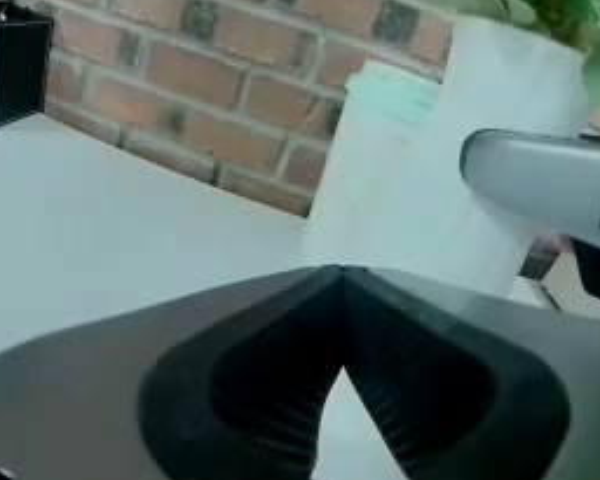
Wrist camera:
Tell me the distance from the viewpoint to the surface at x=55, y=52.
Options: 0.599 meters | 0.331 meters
0.331 meters
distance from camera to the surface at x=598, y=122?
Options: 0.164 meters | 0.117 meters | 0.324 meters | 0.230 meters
0.324 meters
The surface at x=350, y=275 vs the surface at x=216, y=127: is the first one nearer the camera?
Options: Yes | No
Yes
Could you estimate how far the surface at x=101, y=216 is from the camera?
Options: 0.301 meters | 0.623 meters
0.301 meters
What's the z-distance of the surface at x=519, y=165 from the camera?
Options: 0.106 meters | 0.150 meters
0.106 meters
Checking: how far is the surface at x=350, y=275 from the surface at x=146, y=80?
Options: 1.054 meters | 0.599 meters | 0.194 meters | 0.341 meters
0.341 meters
